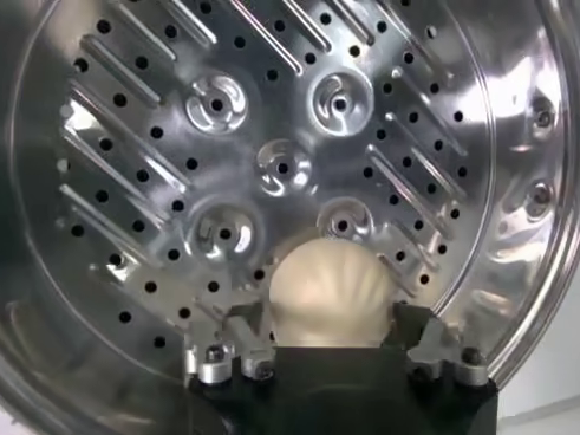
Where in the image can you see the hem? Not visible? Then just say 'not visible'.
not visible

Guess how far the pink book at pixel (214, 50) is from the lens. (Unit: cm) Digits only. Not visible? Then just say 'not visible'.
not visible

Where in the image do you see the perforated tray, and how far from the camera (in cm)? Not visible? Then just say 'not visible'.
(285, 154), 22.7 centimetres

